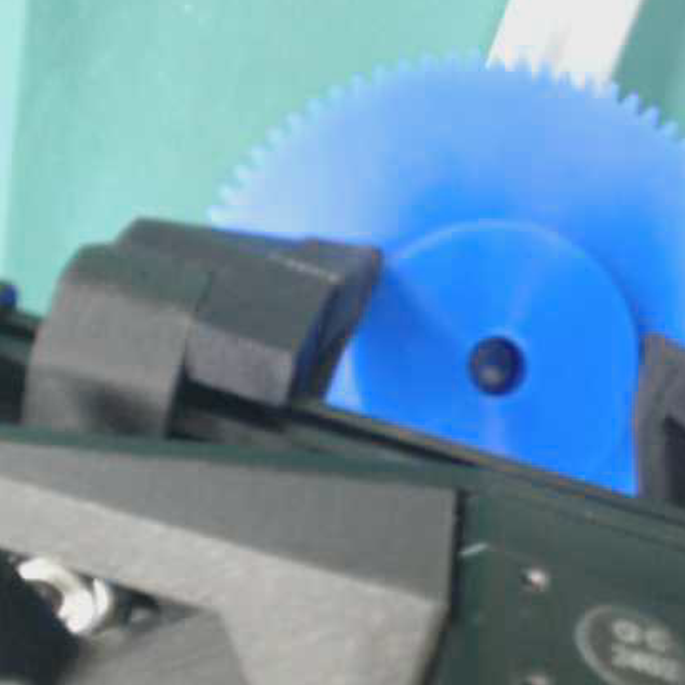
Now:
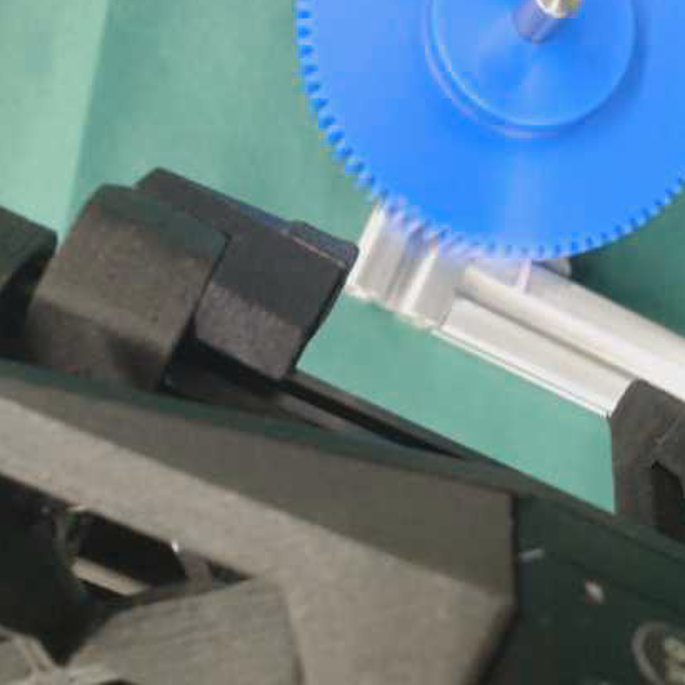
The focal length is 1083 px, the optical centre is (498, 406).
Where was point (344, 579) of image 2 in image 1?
moved
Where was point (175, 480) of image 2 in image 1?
moved
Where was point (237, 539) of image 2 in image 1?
moved
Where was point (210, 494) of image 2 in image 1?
moved
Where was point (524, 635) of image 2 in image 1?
on the gripper
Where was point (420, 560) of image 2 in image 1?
moved
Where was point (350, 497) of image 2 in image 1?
moved
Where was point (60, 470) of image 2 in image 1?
moved
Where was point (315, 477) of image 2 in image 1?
moved
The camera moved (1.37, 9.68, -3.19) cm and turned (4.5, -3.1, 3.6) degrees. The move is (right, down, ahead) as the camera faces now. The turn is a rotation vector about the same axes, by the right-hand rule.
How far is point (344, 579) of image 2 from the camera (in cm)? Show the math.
In image 1: it moved, so can't triangulate
Depth ≈ 9.0 cm
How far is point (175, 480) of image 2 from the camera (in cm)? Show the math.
In image 1: it moved, so can't triangulate
Depth ≈ 9.2 cm
